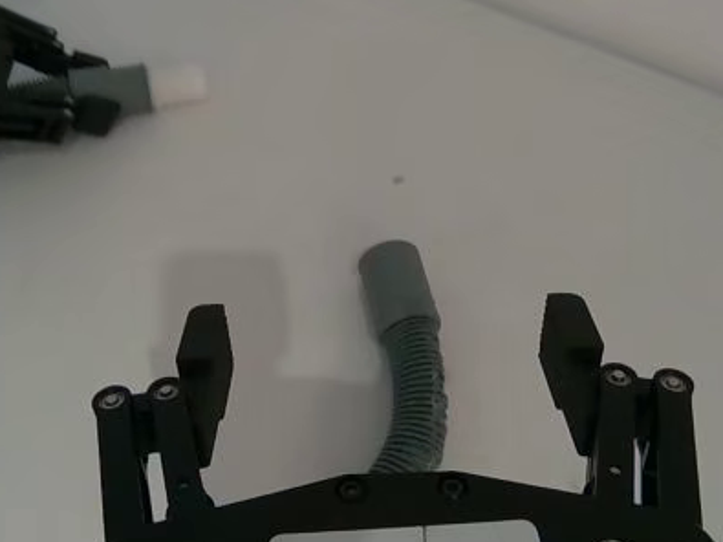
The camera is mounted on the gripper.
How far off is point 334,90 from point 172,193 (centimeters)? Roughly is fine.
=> Around 10 cm, point to point.
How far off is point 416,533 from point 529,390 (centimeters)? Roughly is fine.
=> Around 20 cm, point to point.
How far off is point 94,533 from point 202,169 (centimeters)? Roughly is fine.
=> Around 17 cm, point to point.
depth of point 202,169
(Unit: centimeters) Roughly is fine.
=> Looks like 35 cm.
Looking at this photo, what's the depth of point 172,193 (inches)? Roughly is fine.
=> The depth is 14 in.
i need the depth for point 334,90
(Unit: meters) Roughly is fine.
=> Looks like 0.38 m.
